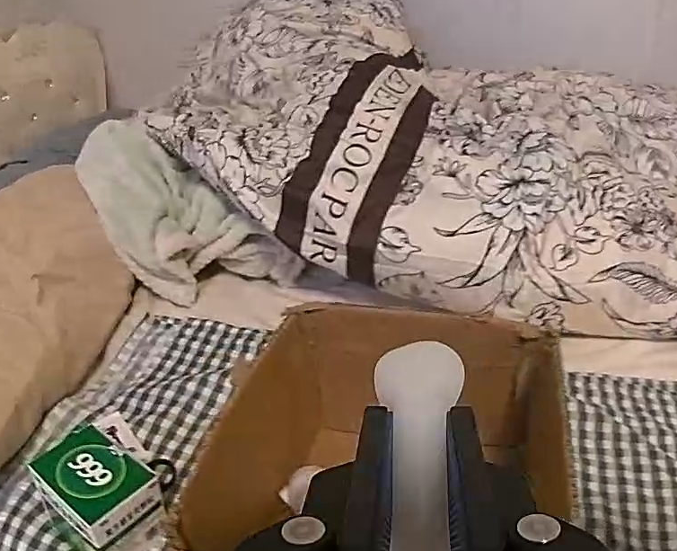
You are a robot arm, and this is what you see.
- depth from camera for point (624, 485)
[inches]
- 17.7 in
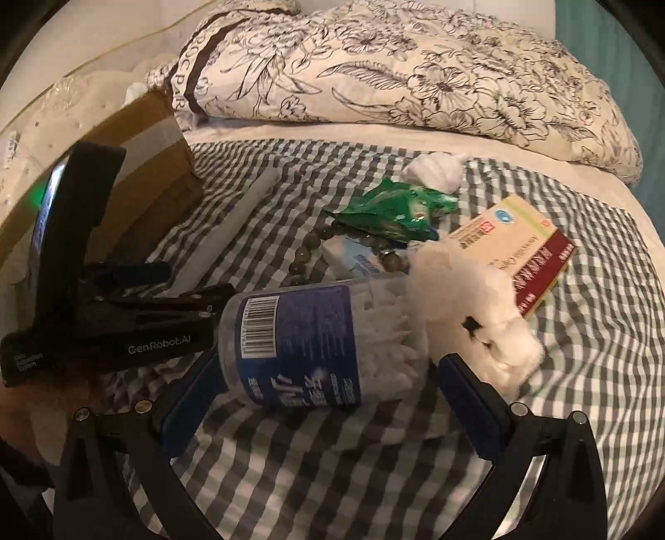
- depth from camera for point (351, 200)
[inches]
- 9.0 in
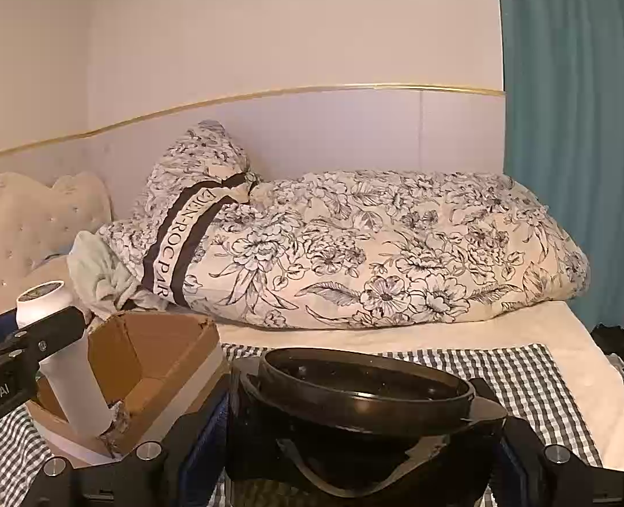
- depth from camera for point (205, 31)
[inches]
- 53.6 in
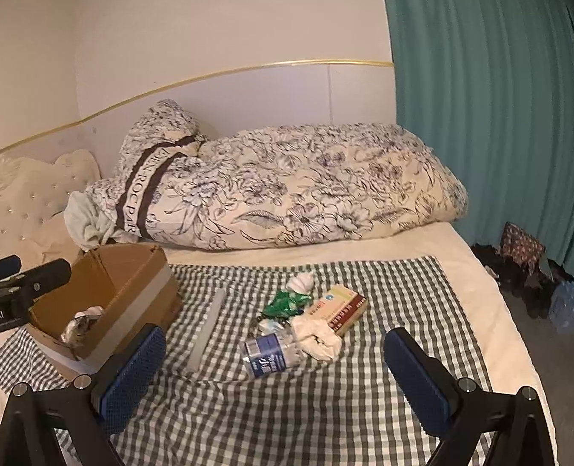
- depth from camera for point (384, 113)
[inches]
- 46.2 in
